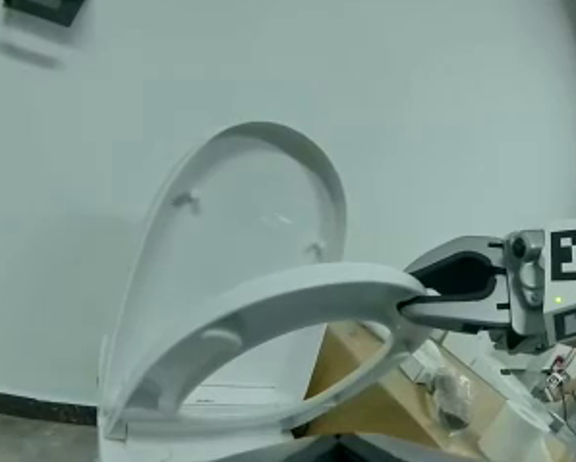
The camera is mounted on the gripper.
**Question:** Estimate, in the real 3D scene, the distance from the surface at column 569, row 103 to the surface at column 404, row 393. Reply in plain English.
**Answer:** About 74.5 inches, straight-line.

**Question:** How far away from the viewer does the surface at column 575, row 151 sit? Reply in plain English.
**Answer:** Approximately 54.8 inches.

**Question:** Can you tell me whether the surface at column 528, row 184 or the surface at column 215, row 377 is closer to the camera? Reply in plain English.
**Answer:** The surface at column 215, row 377, I think.

**Question:** What's the as-the-crow-flies distance from the surface at column 362, row 296 to the surface at column 215, row 377? Reply in plain English.
**Answer:** About 15.9 inches apart.

